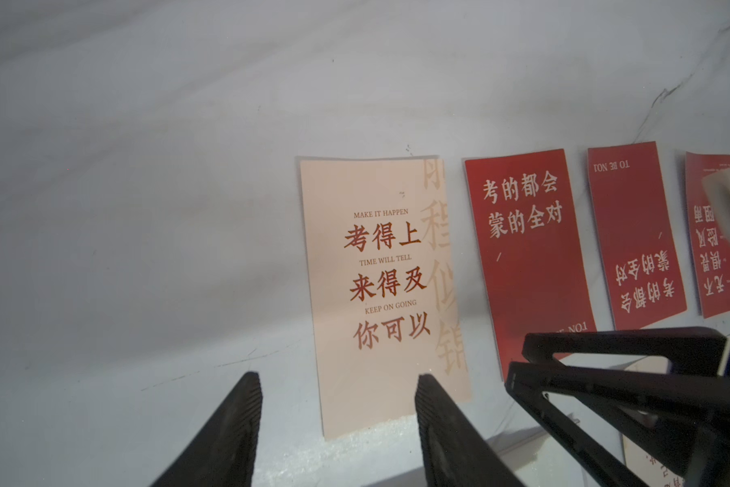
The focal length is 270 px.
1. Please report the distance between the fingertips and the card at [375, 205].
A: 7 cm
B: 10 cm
B: 10 cm
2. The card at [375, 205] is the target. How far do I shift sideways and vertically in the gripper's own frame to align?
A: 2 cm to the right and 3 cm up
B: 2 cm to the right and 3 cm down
A: 2 cm to the right and 3 cm up
